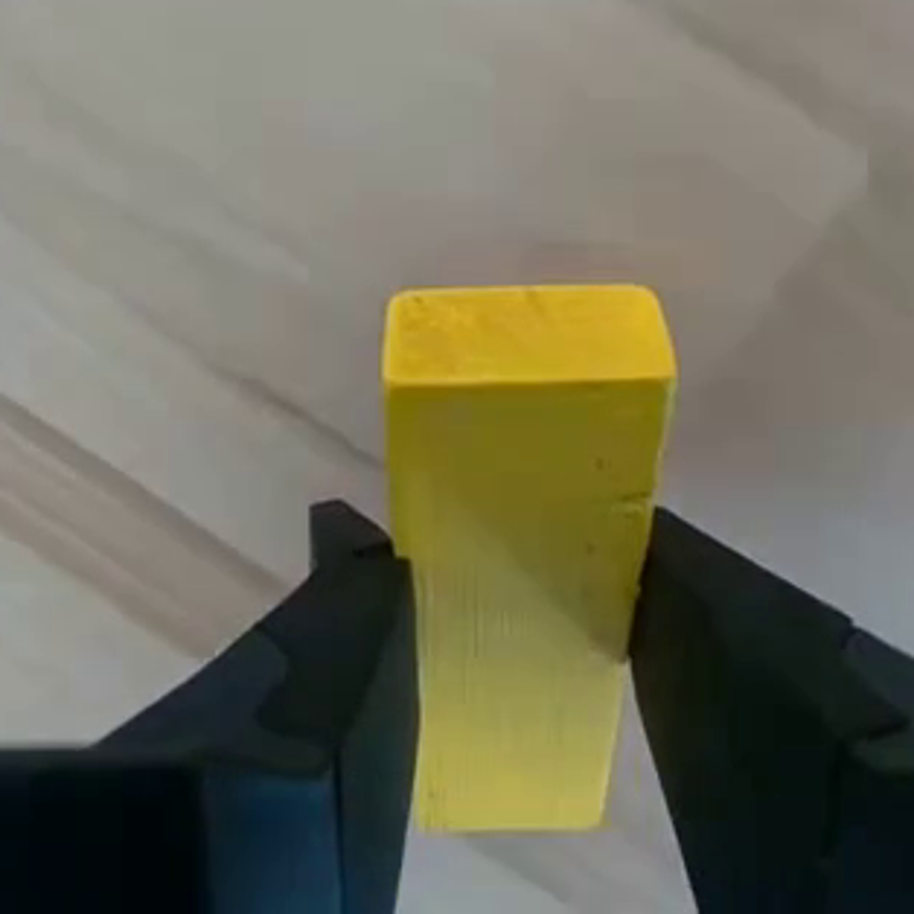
[INFO] the yellow block grasp width: 2.2 centimetres
